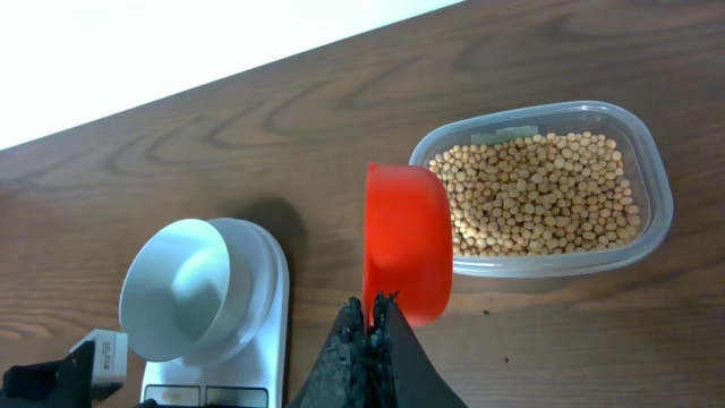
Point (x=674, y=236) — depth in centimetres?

26.8

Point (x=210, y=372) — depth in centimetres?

33.5

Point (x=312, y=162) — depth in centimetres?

41.4

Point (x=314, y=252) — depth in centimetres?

36.9

